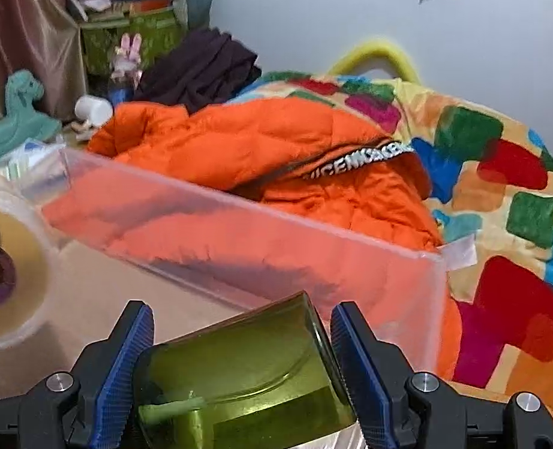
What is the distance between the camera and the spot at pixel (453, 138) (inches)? 29.5 inches
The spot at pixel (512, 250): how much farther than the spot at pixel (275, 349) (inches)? 16.4 inches
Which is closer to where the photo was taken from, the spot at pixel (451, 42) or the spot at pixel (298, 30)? The spot at pixel (451, 42)
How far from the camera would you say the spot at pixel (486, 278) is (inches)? 19.2 inches
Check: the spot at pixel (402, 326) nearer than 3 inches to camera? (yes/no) No
